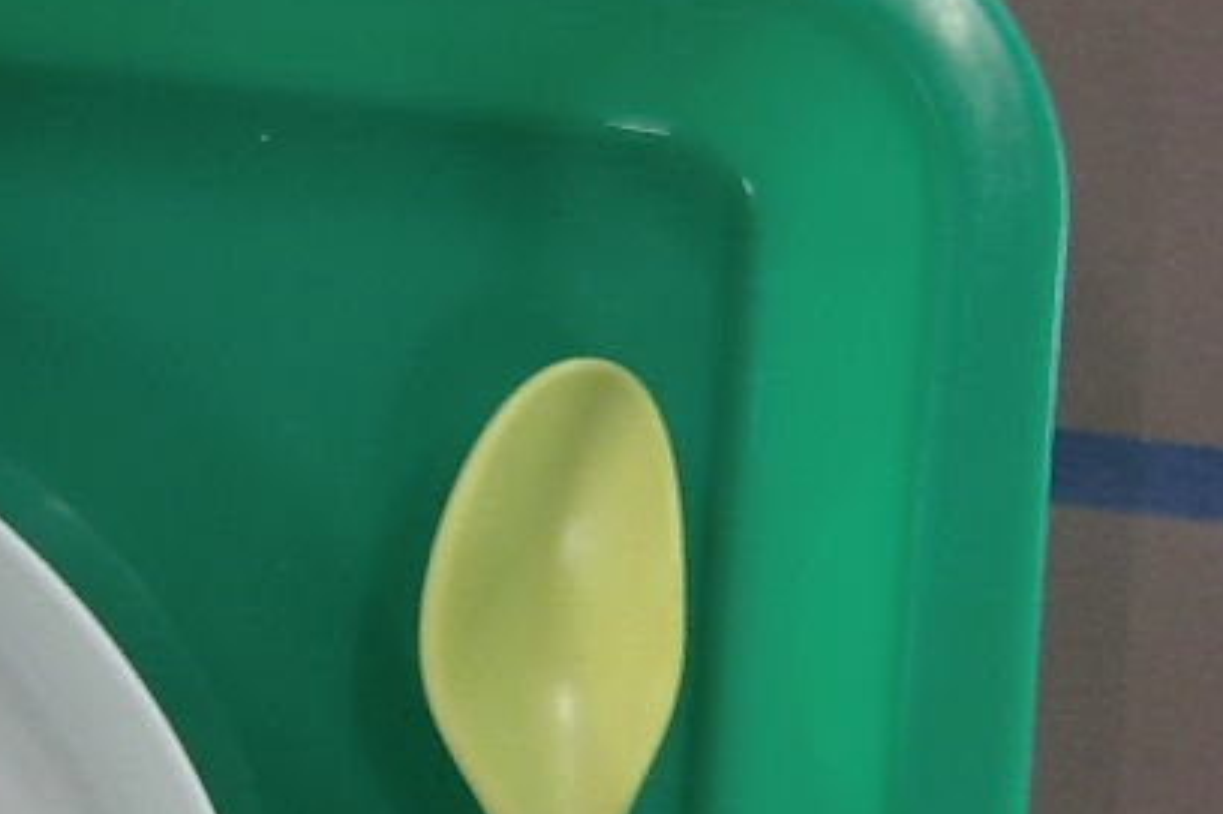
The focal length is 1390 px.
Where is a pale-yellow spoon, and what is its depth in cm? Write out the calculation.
Pixel: (551, 608)
Edges: (449, 747), (656, 747)
Size in pixels = 656 - 449 = 207 px
Real size ≈ 2.3 cm
Depth = focal length * real size / size in pixels = 1390 * 2.3 / 207 = 15.4 cm
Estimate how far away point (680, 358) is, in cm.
16.9
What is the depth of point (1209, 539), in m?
0.18
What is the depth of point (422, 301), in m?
0.17
